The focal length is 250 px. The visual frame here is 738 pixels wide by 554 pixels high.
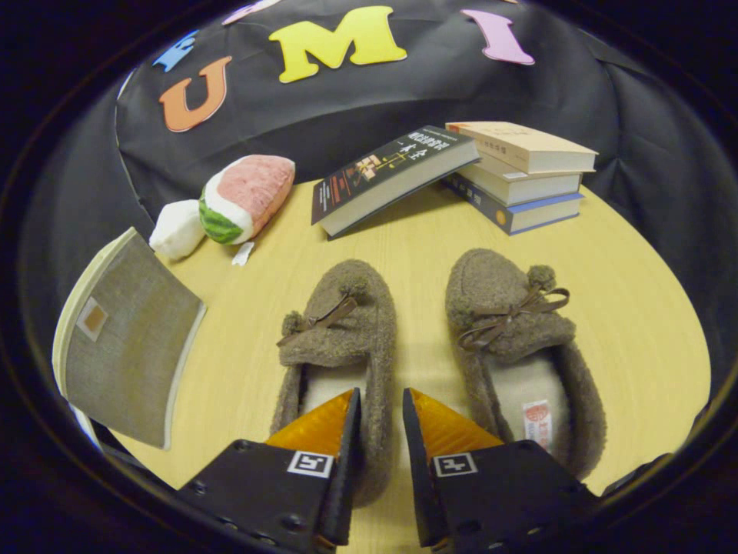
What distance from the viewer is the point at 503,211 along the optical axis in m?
0.282

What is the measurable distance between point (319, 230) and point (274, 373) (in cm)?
26.7

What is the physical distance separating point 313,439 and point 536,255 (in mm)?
296

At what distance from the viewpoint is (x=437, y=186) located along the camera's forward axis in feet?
1.437

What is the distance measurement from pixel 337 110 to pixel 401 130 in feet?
0.614

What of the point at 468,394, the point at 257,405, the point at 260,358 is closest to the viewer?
the point at 468,394

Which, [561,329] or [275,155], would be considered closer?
[561,329]

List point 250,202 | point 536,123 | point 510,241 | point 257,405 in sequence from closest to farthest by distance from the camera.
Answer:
point 257,405 < point 510,241 < point 250,202 < point 536,123

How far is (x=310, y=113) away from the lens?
51.2cm

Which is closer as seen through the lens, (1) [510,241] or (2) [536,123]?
(1) [510,241]

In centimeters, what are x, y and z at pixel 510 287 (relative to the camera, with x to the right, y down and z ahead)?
(10.1, 0.8, 15.7)

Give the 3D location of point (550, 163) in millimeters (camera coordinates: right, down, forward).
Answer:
(235, -177, 227)

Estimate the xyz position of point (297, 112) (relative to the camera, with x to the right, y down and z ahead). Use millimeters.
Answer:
(-210, -513, 509)

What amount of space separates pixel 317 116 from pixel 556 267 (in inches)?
26.47

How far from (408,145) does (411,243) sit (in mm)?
207

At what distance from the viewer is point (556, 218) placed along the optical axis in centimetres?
27.7

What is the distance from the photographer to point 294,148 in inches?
23.28

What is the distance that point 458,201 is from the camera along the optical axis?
14.79 inches

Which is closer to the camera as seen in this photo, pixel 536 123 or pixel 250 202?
pixel 250 202

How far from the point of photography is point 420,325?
0.218 m

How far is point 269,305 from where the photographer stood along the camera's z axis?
0.948ft

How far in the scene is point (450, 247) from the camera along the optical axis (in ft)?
0.957

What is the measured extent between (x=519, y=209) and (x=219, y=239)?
45.0cm
